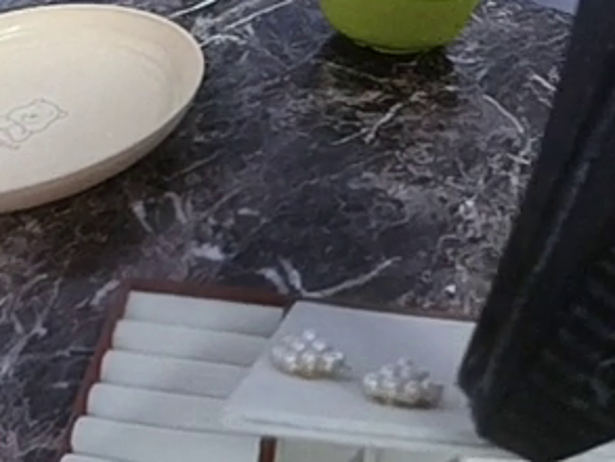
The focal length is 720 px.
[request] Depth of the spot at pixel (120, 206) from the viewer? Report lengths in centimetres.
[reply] Around 32.1 cm.
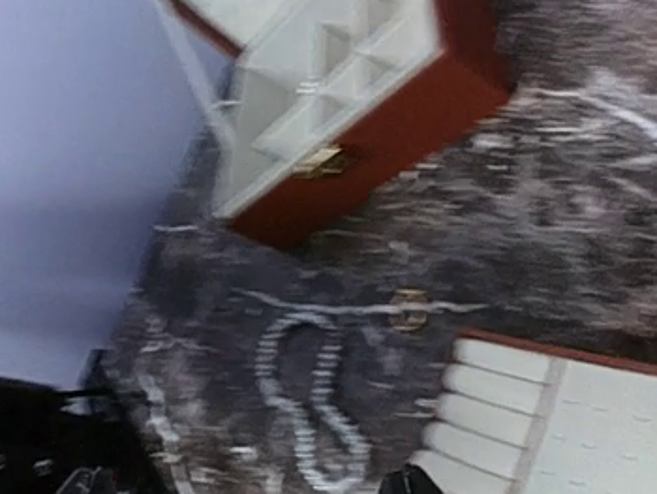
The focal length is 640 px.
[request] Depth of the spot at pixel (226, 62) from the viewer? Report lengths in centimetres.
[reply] Around 76.6 cm.
